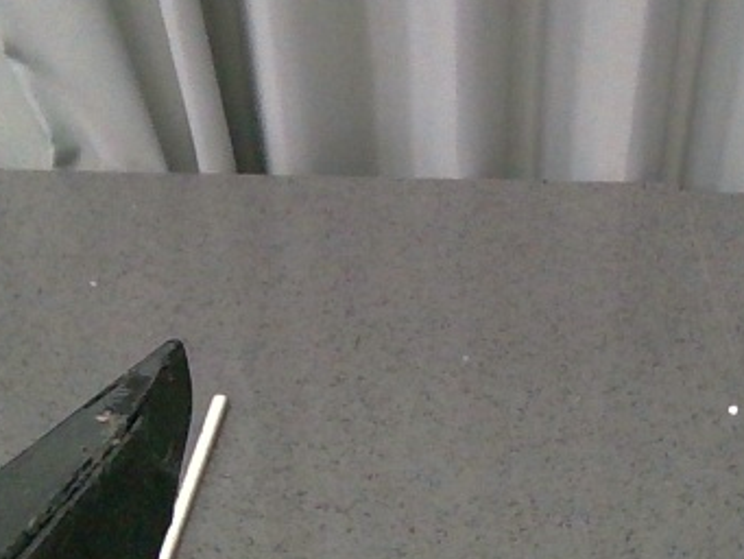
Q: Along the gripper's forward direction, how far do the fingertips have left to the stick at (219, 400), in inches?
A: Roughly 10.9 inches.
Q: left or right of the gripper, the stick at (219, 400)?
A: Left.
